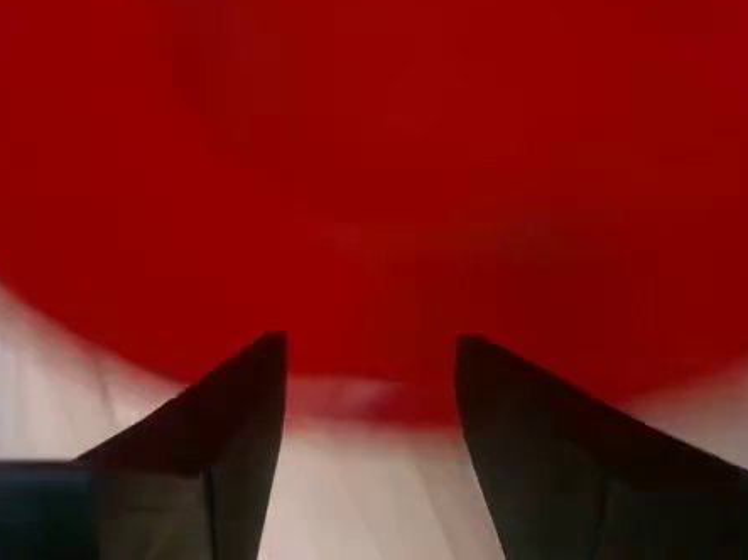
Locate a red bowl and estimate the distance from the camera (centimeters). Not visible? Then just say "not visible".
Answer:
<352, 156>, 14.4 cm
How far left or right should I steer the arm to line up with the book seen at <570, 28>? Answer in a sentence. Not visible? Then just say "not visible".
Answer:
not visible
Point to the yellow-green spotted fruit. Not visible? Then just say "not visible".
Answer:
not visible
